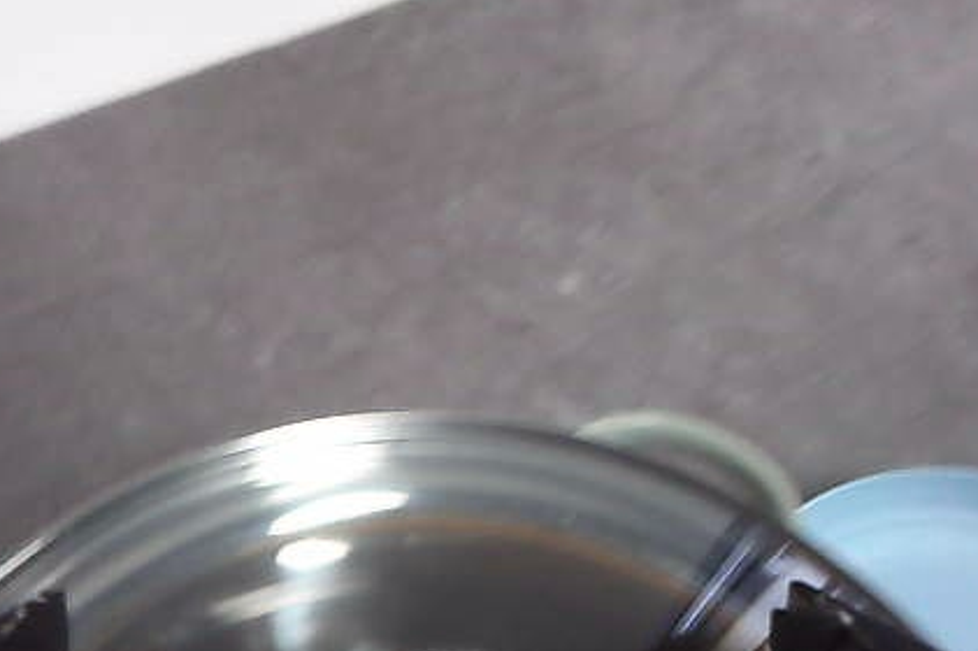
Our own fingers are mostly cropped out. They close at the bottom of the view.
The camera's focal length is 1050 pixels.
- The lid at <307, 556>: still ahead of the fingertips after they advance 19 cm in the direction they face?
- no
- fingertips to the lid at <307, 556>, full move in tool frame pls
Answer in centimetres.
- 3.0 cm to the left / 5.6 cm down / 11.9 cm forward
